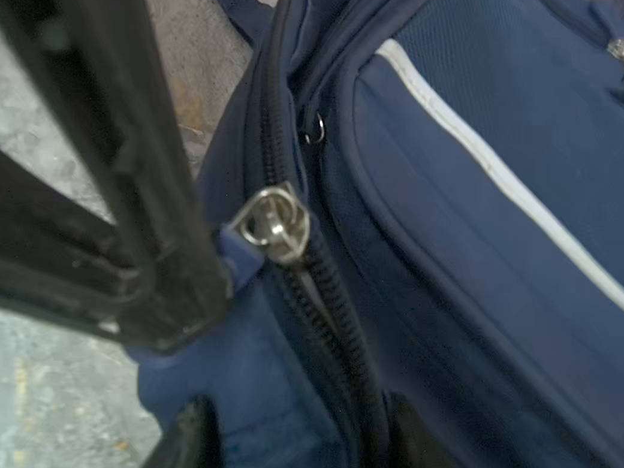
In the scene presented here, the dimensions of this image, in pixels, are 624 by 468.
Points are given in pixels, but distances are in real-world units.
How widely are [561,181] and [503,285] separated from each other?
5.6cm

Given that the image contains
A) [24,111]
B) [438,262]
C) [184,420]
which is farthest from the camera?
[24,111]

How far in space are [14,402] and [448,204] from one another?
0.154 m

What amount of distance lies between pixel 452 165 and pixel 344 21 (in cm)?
6.3

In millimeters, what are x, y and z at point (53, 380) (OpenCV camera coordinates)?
(-89, 46, 140)

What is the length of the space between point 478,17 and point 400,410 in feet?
0.464

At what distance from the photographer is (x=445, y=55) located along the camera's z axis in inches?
5.83

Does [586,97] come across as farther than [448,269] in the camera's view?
Yes

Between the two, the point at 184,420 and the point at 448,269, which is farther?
the point at 448,269

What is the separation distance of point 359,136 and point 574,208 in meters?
0.091

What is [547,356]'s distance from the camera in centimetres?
12.6

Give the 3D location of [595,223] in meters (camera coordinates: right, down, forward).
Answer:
(0.107, -0.005, 0.158)

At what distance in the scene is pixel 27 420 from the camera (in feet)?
0.442

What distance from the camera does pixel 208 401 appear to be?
8.3 centimetres

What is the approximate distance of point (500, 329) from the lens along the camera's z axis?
12.2 cm

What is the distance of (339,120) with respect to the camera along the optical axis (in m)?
0.125

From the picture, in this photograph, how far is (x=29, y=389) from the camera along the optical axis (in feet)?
0.449

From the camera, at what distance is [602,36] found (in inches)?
7.73

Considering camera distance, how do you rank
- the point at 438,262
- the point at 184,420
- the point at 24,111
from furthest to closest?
the point at 24,111
the point at 438,262
the point at 184,420

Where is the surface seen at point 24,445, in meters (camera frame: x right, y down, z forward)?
(-0.093, 0.063, 0.133)

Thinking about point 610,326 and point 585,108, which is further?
point 585,108

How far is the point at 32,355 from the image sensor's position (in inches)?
5.47

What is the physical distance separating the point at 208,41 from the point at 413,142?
127 mm
